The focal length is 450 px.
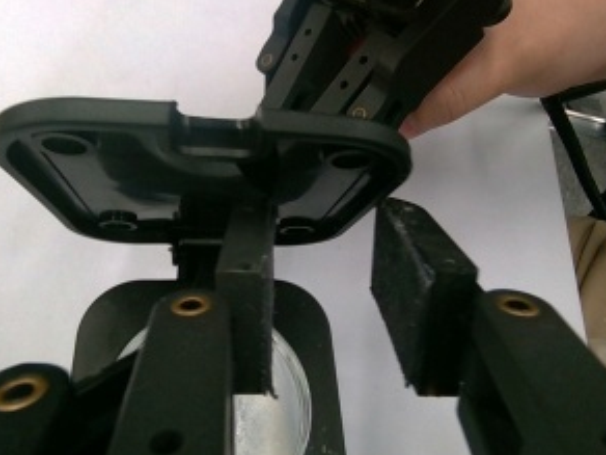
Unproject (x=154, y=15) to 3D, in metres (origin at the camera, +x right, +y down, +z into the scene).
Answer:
(-0.102, -0.145, 0.302)

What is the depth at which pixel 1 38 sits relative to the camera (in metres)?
0.27

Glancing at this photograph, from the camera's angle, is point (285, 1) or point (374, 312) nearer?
point (285, 1)

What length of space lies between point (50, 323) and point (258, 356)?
16.3cm

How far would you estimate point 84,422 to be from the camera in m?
0.06

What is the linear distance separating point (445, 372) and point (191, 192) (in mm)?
62

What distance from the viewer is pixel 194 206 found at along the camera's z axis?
0.11 metres

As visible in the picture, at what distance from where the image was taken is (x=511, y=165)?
0.982 feet

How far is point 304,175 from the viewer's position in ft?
0.31

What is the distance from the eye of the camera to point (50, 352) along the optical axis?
194 mm

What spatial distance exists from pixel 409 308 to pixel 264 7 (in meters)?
0.30

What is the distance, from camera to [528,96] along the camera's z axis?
0.669 feet

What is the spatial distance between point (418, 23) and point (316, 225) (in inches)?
2.83

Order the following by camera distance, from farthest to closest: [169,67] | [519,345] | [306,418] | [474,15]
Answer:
[169,67], [474,15], [306,418], [519,345]

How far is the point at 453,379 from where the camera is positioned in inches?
3.32

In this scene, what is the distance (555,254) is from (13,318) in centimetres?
29.2

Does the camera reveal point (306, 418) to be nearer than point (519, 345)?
No

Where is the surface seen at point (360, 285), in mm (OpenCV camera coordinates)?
(30, 31, 240)

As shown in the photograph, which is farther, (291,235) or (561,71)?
(561,71)

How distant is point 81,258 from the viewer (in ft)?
0.71

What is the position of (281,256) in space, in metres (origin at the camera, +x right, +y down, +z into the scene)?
(-0.012, 0.015, 0.238)

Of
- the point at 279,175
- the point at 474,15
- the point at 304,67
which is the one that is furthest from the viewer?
the point at 304,67
